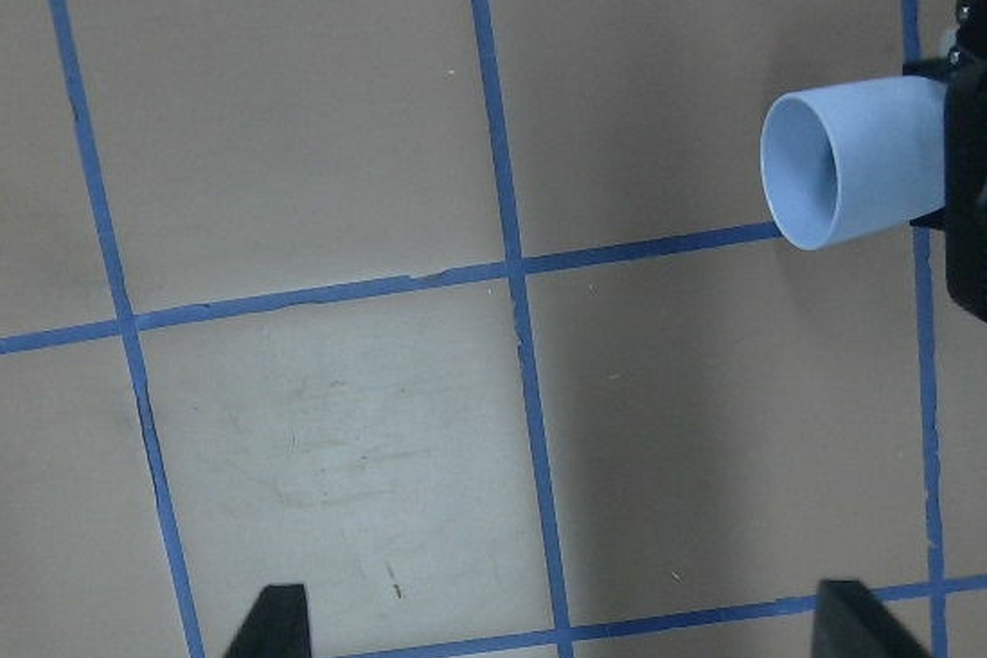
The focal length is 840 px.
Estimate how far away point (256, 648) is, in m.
0.121
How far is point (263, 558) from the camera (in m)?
0.534
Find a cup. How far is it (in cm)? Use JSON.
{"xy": [845, 162], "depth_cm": 39.8}
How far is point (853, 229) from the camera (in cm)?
41.8
